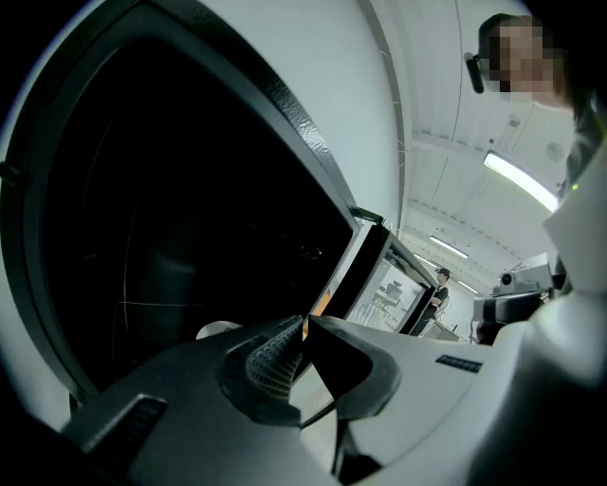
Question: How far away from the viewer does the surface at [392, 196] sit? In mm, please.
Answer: It's roughly 2268 mm from the lens.

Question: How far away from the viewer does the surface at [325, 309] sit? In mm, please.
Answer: It's roughly 249 mm from the lens.

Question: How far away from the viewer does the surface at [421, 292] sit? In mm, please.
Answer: It's roughly 380 mm from the lens.

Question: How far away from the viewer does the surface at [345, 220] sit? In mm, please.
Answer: It's roughly 215 mm from the lens.

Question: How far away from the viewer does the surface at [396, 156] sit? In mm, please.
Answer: It's roughly 1701 mm from the lens.

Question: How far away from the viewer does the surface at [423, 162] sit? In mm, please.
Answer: It's roughly 1711 mm from the lens.

